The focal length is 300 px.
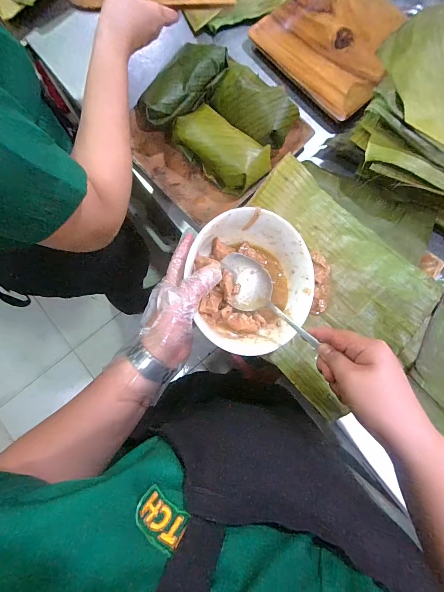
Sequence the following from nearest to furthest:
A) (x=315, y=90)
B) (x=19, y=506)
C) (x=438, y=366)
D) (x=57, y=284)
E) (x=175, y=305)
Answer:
(x=19, y=506)
(x=175, y=305)
(x=438, y=366)
(x=315, y=90)
(x=57, y=284)

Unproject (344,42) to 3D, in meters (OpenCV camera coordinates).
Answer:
(0.240, -0.496, 0.579)

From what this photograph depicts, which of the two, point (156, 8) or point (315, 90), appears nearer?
point (156, 8)

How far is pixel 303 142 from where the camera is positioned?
1.691ft

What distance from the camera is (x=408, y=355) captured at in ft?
1.386

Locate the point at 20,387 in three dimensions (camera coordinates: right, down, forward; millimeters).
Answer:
(-952, 430, 1416)

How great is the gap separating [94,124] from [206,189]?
0.202 m

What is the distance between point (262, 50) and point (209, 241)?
45.7 cm

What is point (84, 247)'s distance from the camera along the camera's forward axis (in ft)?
1.186

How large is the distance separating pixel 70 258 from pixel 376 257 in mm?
628

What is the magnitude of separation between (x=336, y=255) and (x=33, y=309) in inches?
54.34

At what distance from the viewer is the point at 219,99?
49.8cm

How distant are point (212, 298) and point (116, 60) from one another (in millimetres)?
308

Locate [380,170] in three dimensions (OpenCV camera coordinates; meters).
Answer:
(0.238, -0.188, 0.443)

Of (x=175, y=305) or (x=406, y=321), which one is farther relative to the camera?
(x=406, y=321)

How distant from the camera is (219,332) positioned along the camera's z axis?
0.371 metres

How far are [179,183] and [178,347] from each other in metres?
0.314

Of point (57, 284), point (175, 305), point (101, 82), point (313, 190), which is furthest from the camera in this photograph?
point (57, 284)

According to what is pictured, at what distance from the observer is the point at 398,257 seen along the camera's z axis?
1.553 feet

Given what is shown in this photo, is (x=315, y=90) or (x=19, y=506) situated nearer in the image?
(x=19, y=506)

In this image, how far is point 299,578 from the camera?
164 mm

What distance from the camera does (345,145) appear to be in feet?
1.633

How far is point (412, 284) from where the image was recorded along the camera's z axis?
18.07 inches
